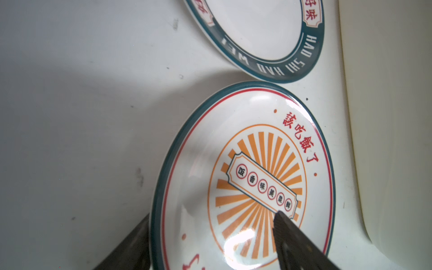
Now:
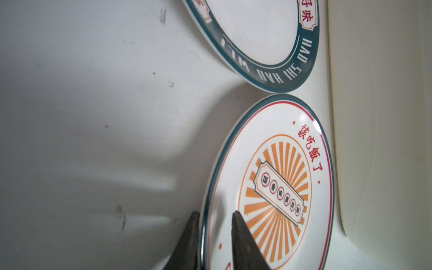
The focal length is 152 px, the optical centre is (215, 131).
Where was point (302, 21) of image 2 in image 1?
[306, 20]
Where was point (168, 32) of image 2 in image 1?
[179, 36]
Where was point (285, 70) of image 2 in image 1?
[287, 64]
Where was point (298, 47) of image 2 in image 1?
[302, 43]
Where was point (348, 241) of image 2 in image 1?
[375, 249]
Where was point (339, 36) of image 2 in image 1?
[350, 31]
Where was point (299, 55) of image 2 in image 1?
[303, 50]
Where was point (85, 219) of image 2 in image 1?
[115, 173]
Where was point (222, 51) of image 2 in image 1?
[222, 48]
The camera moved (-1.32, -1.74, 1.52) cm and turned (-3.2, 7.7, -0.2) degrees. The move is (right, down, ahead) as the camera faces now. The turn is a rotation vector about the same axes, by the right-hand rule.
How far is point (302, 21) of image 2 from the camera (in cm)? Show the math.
Same point in image 1: (306, 20)
Lens distortion: small, but non-square pixels can throw off triangulation
Depth by eye ~ 16.5 cm
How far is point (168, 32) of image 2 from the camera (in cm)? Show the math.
Same point in image 1: (179, 36)
Lens distortion: small, but non-square pixels can throw off triangulation
Depth by eye ~ 8.6 cm
